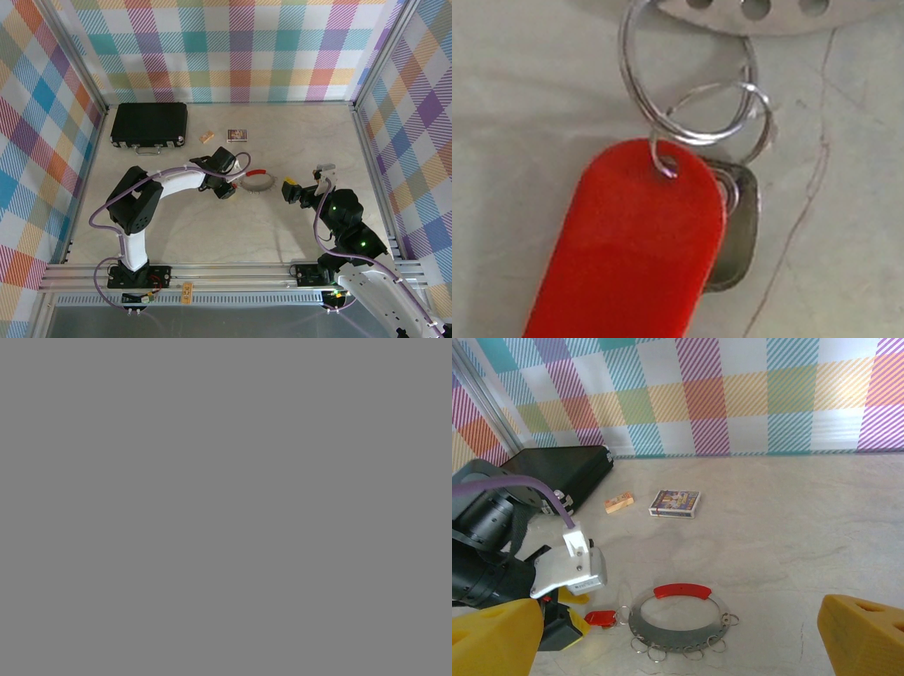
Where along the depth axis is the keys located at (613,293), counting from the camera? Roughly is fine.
10 centimeters or so.

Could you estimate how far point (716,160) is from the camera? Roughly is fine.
Point (716,160) sits about 10 centimeters away.

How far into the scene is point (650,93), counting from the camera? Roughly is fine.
The camera is 10 centimeters from point (650,93).

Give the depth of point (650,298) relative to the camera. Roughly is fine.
Maybe 10 centimeters.

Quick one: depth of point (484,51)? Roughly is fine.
I'd estimate 10 centimeters.

